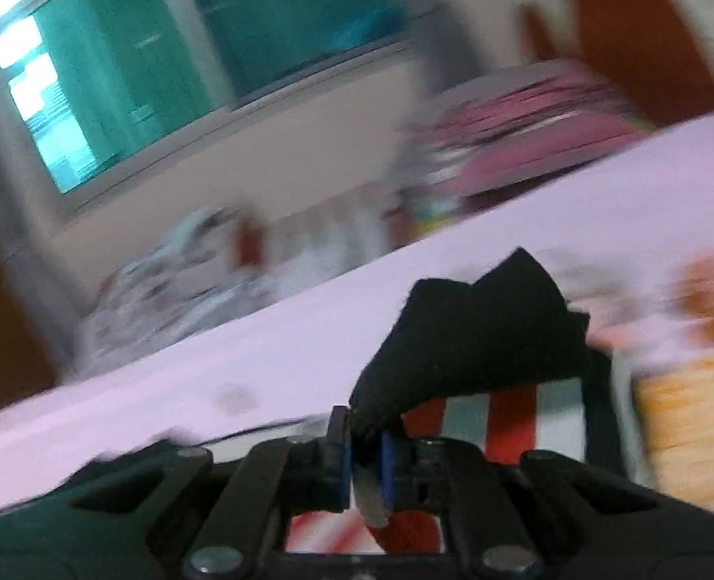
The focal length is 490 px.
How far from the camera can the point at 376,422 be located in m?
0.109

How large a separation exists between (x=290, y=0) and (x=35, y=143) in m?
1.180

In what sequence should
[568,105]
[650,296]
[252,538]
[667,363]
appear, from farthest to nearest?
[568,105], [650,296], [667,363], [252,538]

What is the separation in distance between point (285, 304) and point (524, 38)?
1.559m

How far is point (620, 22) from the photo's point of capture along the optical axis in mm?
986

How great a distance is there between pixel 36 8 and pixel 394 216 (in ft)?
5.510

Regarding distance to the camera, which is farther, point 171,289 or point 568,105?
point 171,289

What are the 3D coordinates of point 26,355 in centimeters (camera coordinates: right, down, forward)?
(-154.0, 29.4, 192.0)

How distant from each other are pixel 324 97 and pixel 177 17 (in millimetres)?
665

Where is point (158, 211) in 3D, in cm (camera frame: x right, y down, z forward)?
(-77.2, -30.8, 180.1)

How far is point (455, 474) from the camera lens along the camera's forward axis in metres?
0.080

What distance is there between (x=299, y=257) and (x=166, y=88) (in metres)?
0.919

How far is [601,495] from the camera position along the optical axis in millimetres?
69

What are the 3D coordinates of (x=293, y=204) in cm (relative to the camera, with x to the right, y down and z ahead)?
(-24.1, -32.2, 183.9)

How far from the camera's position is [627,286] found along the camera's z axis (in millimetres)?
332

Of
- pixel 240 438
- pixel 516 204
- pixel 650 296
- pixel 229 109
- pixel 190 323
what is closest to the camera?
pixel 650 296

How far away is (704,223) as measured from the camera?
13.38 inches

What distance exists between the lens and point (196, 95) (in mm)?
1716

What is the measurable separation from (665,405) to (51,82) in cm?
216.3

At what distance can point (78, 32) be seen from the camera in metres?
1.535

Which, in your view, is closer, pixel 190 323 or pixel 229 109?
pixel 190 323

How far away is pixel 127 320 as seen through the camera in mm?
1283
